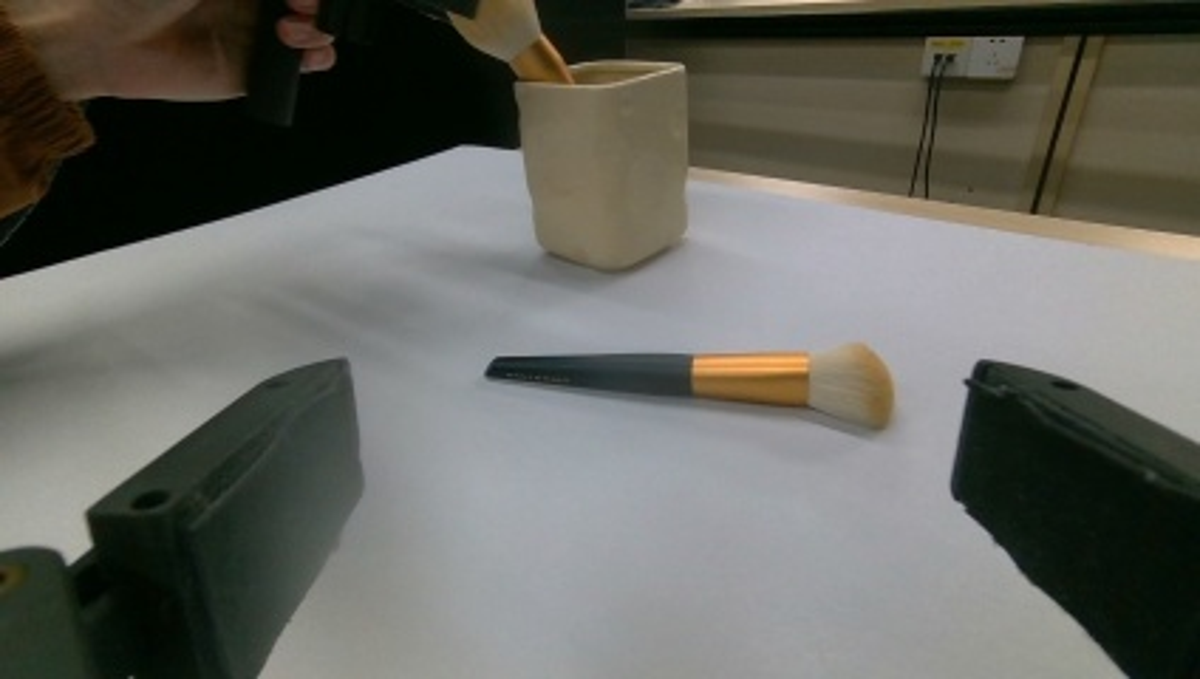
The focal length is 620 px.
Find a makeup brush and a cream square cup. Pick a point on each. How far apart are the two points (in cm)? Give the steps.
Makeup brush: at (836, 383), depth ≈ 23.4 cm
Cream square cup: at (601, 123), depth ≈ 32.3 cm
Offset in the image plane ≈ 15.8 cm
Depth offset = 32.3 - 23.4 = 8.9 cm
Distance = √(offset in the image plane² + depth offset²) = √(15.8² + 8.9²) = 18.1 cm
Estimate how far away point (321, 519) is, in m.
0.07
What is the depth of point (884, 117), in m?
1.38
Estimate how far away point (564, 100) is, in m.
0.33
